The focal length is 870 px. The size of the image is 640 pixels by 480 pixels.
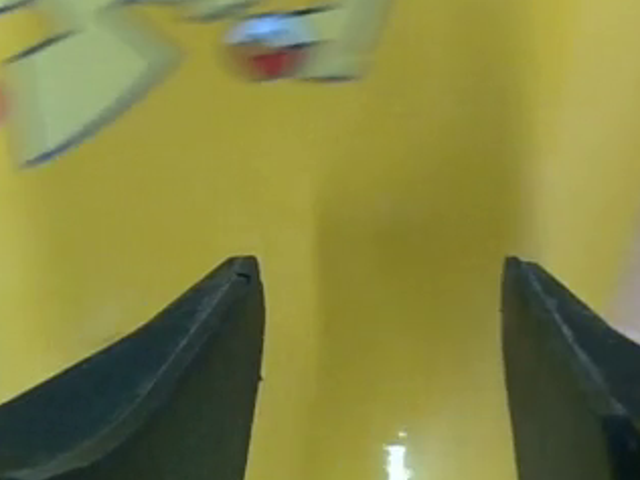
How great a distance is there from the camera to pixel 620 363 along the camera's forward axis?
9.4 cm

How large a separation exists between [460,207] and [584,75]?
0.042 meters

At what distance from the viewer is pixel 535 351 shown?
11.0cm

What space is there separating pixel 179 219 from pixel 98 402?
4.08 inches

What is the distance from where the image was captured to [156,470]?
0.087 m

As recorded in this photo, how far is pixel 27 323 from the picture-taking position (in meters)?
0.192

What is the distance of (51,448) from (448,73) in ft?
0.446

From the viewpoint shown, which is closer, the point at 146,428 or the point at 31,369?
the point at 146,428

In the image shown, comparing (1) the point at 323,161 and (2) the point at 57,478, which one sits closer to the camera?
(2) the point at 57,478

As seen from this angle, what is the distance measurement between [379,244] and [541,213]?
3.9 centimetres

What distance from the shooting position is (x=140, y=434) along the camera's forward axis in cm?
8.2

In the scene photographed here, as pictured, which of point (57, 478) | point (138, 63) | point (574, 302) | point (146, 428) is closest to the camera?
point (57, 478)

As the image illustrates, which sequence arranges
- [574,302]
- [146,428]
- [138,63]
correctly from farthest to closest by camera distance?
[138,63], [574,302], [146,428]

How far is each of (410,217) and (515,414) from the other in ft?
0.236

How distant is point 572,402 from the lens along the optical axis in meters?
0.090

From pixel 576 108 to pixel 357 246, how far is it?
60 millimetres

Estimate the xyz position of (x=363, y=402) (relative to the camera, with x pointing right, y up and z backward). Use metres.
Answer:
(0.011, -0.037, -0.204)

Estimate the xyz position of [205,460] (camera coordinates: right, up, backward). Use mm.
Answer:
(-13, -26, -108)

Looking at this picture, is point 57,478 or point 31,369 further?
point 31,369

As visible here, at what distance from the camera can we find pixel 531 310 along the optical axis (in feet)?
0.380

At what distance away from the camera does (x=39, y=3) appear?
18.0 centimetres

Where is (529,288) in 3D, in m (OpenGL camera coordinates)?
(0.030, -0.007, -0.122)

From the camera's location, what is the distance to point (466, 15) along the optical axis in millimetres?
186
